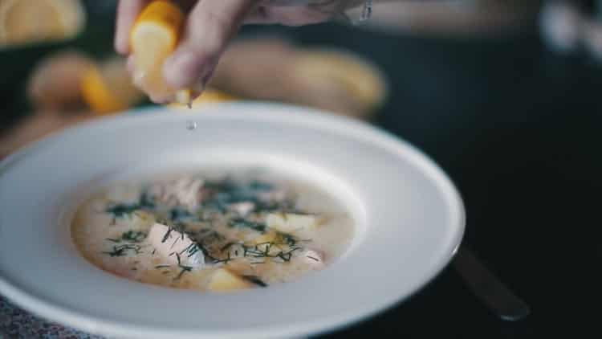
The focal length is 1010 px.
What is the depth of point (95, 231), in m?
0.51
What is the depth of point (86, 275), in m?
0.46
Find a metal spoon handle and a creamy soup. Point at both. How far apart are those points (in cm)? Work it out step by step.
Metal spoon handle: at (490, 287), depth: about 49.0 cm
Creamy soup: at (211, 230), depth: about 52.0 cm
Difference across the image: about 14.0 cm
Depth difference = 52.0 - 49.0 = 3.0 cm
Straight-line distance = sqrt(difference across the image^2 + depth difference^2) = sqrt(14.0^2 + 3.0^2) = 14.3 cm
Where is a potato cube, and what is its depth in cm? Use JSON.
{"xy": [290, 222], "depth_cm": 52.0}
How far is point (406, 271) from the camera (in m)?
0.45
